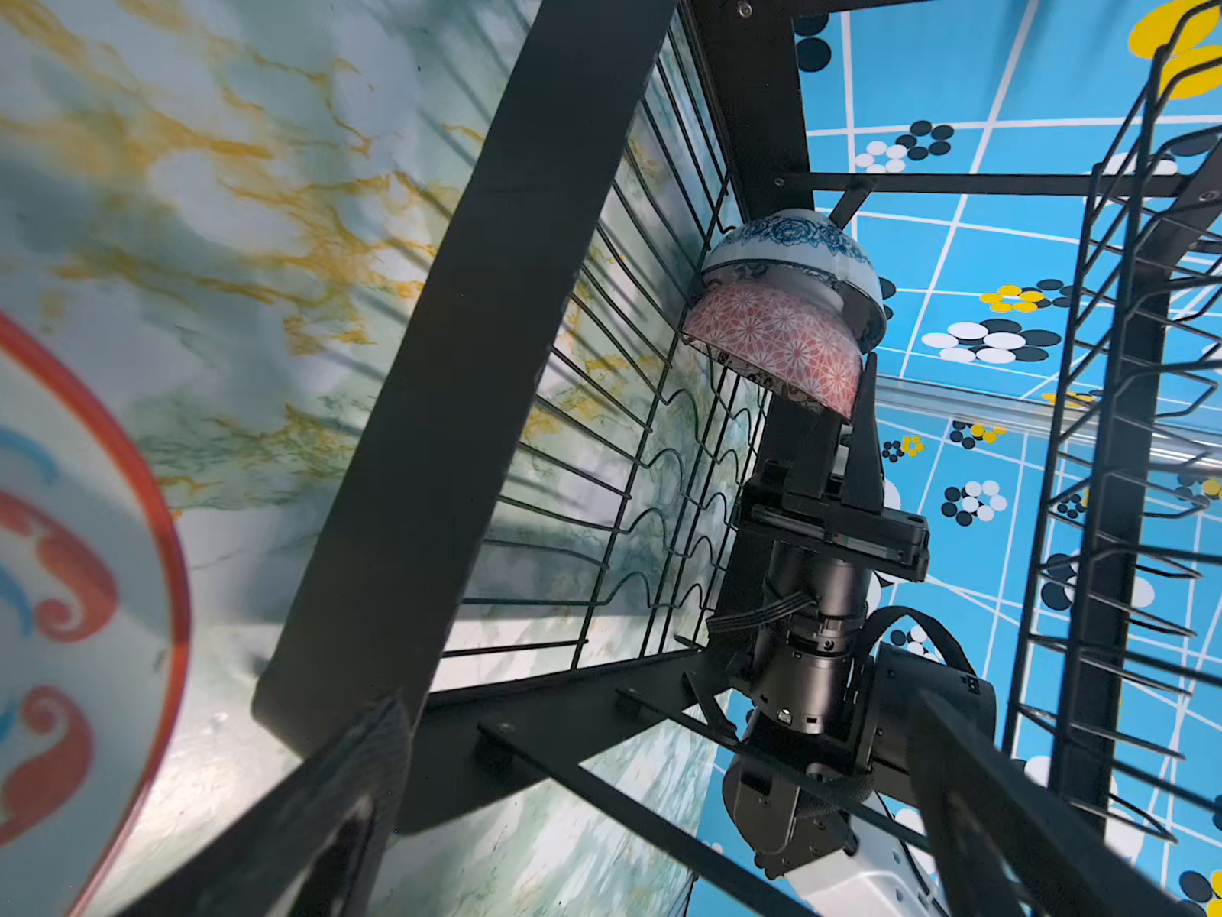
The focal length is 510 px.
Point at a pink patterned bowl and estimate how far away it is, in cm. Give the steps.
Pixel: (778, 338)
Edges: (700, 300), (857, 379)
Size in pixels = √((857 - 700)² + (379 - 300)²) = 176 px
Physical size ≈ 9.5 cm
Distance from the camera = focal length × physical size / size in pixels = 510 × 9.5 / 176 = 27.5 cm
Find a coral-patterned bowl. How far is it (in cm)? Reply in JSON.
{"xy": [40, 603], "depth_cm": 7.3}
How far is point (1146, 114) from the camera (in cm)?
17.2
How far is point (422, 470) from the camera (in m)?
0.128
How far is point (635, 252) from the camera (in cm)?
27.9
